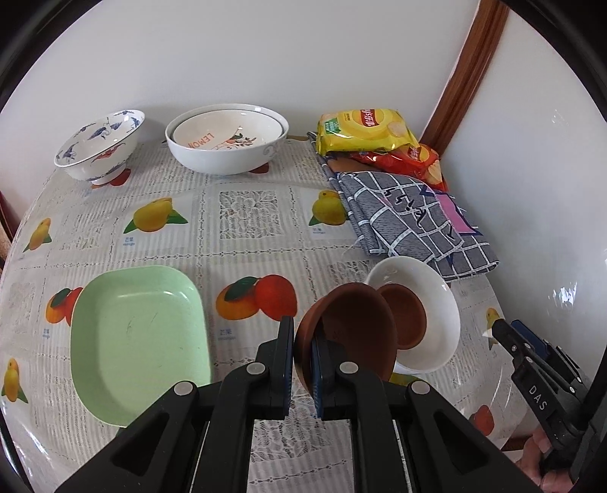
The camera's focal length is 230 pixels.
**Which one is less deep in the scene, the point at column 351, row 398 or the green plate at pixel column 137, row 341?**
the point at column 351, row 398

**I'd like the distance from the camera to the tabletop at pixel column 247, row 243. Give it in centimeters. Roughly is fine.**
27 cm

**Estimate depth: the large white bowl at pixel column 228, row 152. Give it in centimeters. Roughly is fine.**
26 cm

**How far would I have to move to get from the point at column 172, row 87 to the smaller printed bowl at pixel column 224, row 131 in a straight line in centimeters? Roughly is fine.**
15 cm

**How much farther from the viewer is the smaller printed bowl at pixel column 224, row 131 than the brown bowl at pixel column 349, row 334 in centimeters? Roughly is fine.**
24 cm

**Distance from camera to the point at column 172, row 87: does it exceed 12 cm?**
yes

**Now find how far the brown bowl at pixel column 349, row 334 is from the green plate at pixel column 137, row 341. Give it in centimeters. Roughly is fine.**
19 cm

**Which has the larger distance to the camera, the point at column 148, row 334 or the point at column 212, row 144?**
the point at column 212, row 144

